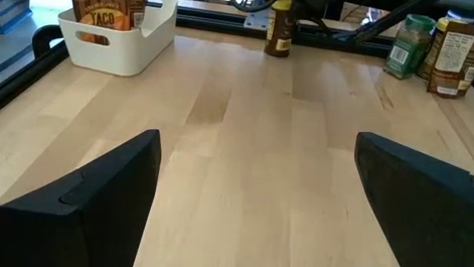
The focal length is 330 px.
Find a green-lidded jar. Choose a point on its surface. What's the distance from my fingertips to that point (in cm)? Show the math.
Where the fingertips would meet: pixel (250, 146), depth: about 11.0 cm
Green-lidded jar: pixel (413, 39), depth: about 54.5 cm
Ahead = object depth - fingertip depth = 54.5 - 11.0 = 43.5 cm
Right of the fingertips: about 31.4 cm
Down from the fingertips: about -10.2 cm
Distance = sqrt(ahead^2 + right^2 + down^2) = sqrt(43.5^2 + 31.4^2 + (-10.2)^2) = 54.6 cm
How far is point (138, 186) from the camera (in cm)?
8.5
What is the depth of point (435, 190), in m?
0.070
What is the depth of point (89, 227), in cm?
6.2
